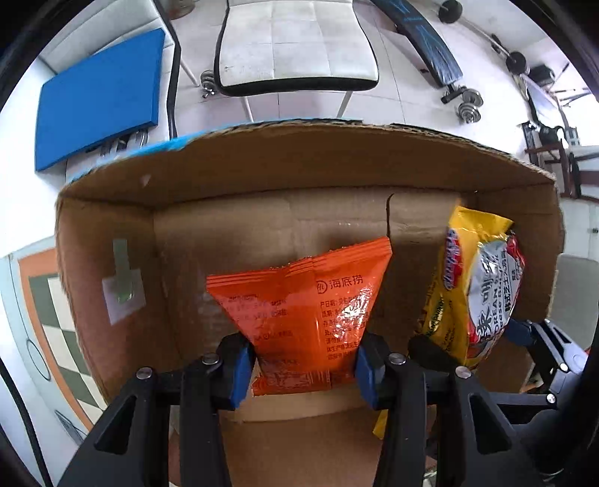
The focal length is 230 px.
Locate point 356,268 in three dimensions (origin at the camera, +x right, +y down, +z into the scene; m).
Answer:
(0.023, 0.006, 0.090)

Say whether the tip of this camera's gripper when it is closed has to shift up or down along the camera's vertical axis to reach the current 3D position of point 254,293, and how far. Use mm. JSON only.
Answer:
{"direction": "up", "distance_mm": 19}

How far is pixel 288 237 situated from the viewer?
0.559 feet

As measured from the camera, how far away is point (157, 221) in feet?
0.515

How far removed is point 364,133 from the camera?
2.76 inches

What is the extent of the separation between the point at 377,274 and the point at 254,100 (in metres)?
0.874

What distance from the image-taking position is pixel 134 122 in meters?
0.334

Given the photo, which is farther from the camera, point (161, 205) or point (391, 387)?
point (161, 205)

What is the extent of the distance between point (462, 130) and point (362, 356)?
4.424ft

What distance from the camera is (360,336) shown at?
0.091 metres

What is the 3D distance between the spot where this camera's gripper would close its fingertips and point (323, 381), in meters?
0.045

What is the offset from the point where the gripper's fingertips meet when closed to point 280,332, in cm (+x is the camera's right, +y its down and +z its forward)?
(-0.8, -0.3, -4.1)

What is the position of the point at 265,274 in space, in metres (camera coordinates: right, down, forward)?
(-0.014, 0.008, 0.091)

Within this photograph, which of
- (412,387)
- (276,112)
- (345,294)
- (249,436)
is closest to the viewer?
(412,387)

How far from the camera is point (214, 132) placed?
62 mm

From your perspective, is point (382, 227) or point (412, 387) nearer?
point (412, 387)

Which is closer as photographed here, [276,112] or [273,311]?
[273,311]

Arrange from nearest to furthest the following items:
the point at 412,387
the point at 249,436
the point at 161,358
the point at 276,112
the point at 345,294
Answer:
the point at 412,387 < the point at 345,294 < the point at 161,358 < the point at 249,436 < the point at 276,112

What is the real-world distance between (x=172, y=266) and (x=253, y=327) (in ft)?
0.372

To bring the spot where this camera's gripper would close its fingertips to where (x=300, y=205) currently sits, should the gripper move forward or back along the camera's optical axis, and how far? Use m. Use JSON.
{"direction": "forward", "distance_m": 0.037}

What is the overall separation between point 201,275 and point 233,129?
0.434ft

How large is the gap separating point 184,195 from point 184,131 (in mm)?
812

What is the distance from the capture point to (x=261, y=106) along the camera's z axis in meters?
0.718

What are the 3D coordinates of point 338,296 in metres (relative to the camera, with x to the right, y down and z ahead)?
(0.015, 0.016, 0.088)

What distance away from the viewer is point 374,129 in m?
0.067

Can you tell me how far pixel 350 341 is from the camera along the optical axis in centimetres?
9.0

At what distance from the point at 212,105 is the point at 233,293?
2.986 ft
